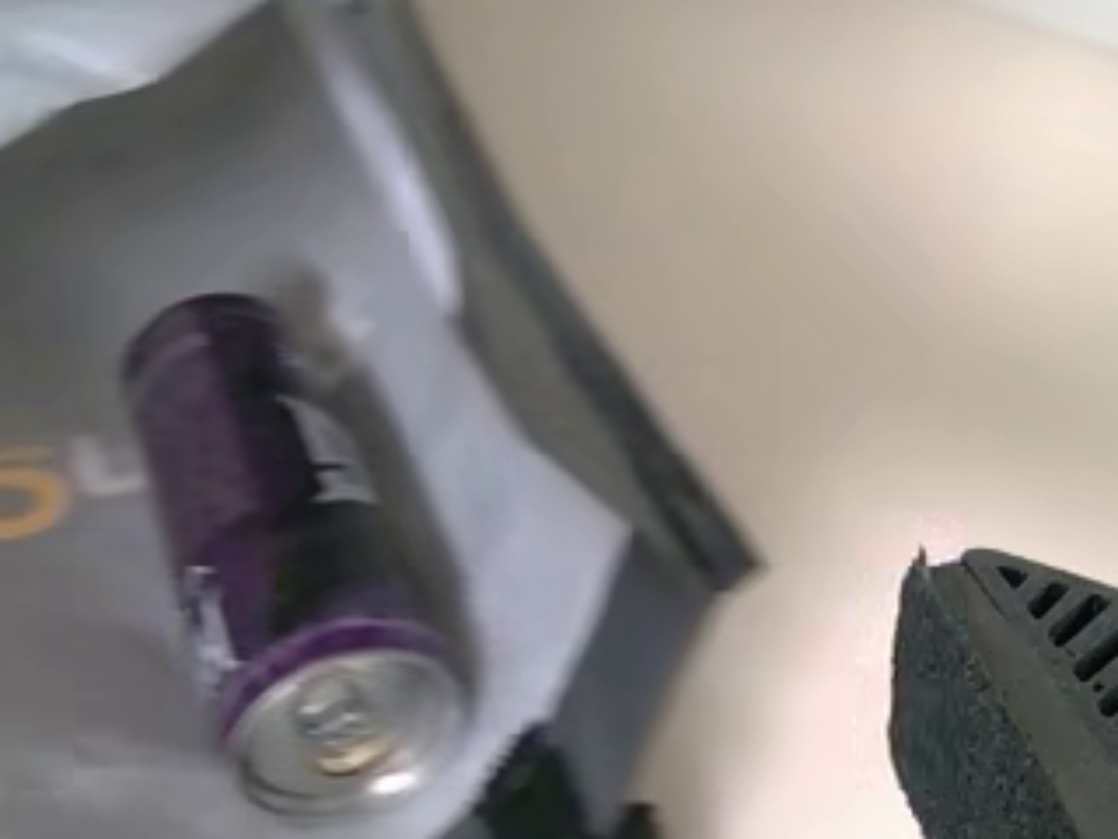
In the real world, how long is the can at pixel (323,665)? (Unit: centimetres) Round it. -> around 15 cm
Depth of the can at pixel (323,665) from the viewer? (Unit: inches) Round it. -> around 12 in
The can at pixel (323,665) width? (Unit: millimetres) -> around 53 mm
